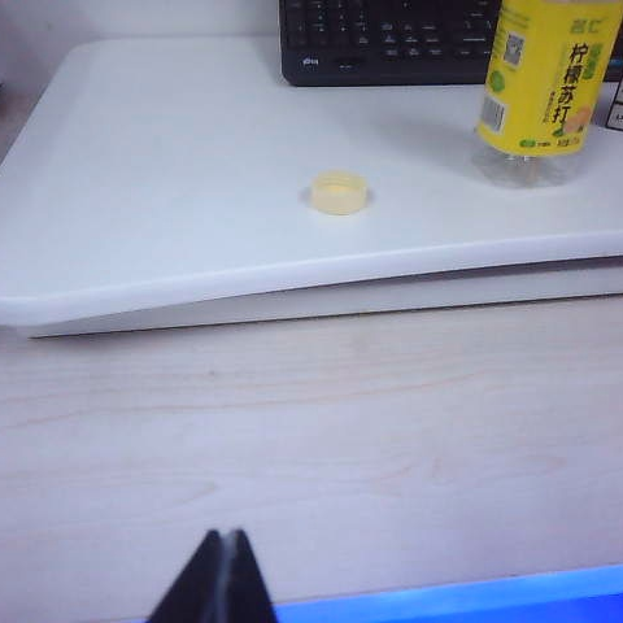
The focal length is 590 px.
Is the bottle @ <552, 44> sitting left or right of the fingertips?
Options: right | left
right

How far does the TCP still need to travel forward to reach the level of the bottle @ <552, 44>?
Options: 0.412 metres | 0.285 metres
0.285 metres

